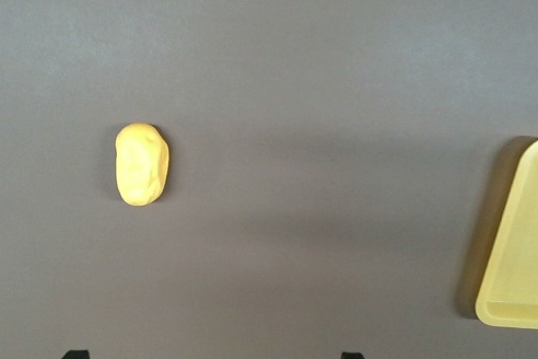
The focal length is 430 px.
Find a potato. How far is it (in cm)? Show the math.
Pixel: (142, 164)
Opposite edges: (142, 123), (142, 205)
Span in the image = 205 - 123 = 82 px
True span ≈ 9.1 cm
Depth = focal length · true span / span in the image = 430 · 9.1 / 82 = 47.7 cm
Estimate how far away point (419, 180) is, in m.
0.533
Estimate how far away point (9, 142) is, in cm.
49.8
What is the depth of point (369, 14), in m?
0.474
